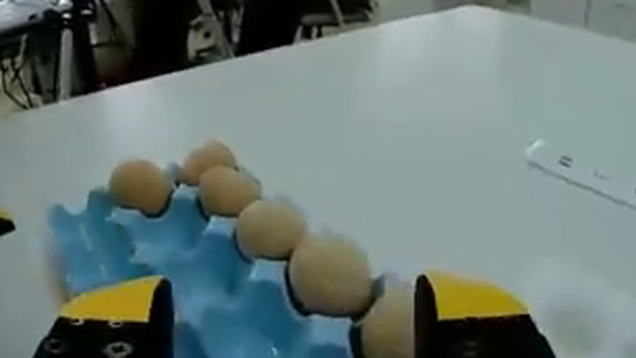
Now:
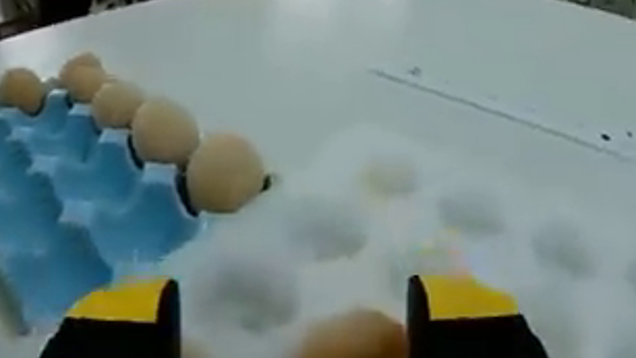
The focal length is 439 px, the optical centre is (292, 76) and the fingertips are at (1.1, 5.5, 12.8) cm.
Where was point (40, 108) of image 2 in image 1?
[162, 211]
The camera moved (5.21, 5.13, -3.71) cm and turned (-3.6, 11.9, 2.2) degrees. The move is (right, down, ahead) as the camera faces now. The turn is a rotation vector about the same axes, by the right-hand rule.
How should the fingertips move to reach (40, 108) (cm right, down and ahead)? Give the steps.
Same point in image 1: (162, 211)
Lens distortion: significant, but it mostly cancels in the depth
Without the rotation = (162, 211) rotated by (3.6, -11.9, -2.2) degrees = (64, 199)
Disparity in y = 199 - 108 = 91 px
Pixels from centre = 199 - 76 = 123 px
Depth = (focal length * move down - pixels from centre * move ahead) / disparity = (439 * 5.13 - 123 * (-3.71)) / 91 = (2252.07 - (-456.33)) / 91 = 2708.4 / 91 = 29.8 cm
Right of the camera ≈ -19.4 cm
Down from the camera ≈ 2.5 cm
From the fingertips = (right, down, depth) - fingertips = (-19.4, 2.5, 29.8) - (1.1, 5.5, 12.8) = (-20.5, -3.0, 17.0) cm
Would closing now pinch that exact spot? no
